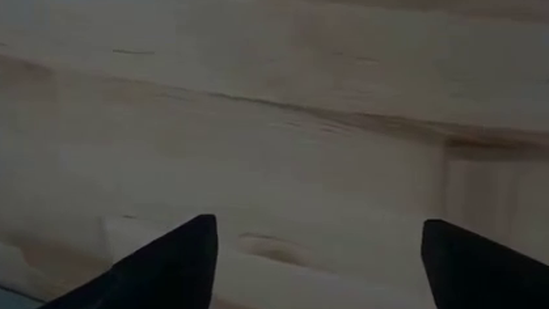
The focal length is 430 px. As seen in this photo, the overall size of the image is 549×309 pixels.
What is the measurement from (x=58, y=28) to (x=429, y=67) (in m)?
0.182

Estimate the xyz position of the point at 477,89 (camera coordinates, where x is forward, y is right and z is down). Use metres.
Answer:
(0.169, 0.082, -0.026)

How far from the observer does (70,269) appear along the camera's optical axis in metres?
0.301

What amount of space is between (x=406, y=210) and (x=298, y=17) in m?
0.102

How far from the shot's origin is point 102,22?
0.209 m

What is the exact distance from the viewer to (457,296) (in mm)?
87

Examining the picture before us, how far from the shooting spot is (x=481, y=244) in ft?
0.281

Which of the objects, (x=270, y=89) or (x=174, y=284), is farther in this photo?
(x=270, y=89)

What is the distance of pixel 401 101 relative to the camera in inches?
7.09

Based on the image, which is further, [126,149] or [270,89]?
[126,149]

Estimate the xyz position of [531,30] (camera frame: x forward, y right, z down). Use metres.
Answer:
(0.154, 0.095, -0.046)

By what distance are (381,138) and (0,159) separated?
0.787 feet

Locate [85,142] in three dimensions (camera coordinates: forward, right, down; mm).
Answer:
(246, -108, -7)

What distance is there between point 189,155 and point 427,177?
0.121 metres

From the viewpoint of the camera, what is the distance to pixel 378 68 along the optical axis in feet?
0.583

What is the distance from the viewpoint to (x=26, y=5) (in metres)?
0.219

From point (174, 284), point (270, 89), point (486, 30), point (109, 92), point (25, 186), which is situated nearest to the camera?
point (174, 284)

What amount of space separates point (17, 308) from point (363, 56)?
31.1cm

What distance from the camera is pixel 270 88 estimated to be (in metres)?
0.197

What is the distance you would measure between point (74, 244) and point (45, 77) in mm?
116

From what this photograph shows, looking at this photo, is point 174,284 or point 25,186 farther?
point 25,186

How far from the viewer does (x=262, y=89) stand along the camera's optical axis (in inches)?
7.80

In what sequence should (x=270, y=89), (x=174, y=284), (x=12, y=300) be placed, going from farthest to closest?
(x=12, y=300) > (x=270, y=89) > (x=174, y=284)
